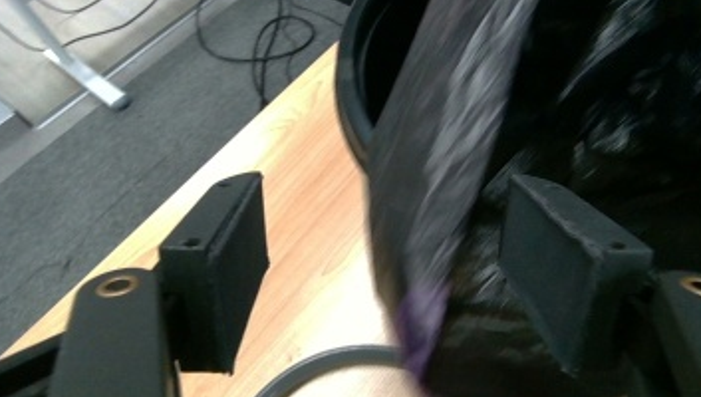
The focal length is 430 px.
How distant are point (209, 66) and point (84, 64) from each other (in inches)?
18.80

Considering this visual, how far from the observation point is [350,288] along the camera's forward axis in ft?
1.388

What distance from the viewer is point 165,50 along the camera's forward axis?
1676mm

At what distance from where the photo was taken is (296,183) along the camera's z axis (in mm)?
499

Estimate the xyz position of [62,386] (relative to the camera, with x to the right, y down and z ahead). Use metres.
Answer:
(-0.036, 0.024, 0.054)

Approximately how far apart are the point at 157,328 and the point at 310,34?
168.9 centimetres

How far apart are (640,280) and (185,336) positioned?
0.270 feet

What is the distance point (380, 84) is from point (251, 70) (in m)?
1.440

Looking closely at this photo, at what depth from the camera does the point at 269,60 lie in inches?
61.88

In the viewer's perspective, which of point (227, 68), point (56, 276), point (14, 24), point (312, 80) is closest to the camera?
point (312, 80)

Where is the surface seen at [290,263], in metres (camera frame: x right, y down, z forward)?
(-0.061, 0.067, 0.446)

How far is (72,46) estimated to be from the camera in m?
1.757

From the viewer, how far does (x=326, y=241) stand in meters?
0.455

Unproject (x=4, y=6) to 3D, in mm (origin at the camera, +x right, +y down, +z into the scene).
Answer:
(-1395, -773, 1778)

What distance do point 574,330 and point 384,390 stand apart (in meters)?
0.326

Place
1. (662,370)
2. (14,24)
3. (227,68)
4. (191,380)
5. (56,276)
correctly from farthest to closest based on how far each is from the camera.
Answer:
(14,24)
(227,68)
(56,276)
(191,380)
(662,370)

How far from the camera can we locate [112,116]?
1519mm

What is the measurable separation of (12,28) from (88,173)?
902mm

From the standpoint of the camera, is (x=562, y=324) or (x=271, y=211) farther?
(x=271, y=211)

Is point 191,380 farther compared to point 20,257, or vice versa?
point 20,257

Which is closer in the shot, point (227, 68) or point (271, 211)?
point (271, 211)

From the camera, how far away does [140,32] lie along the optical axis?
5.757ft

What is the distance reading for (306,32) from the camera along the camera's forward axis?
1634 mm
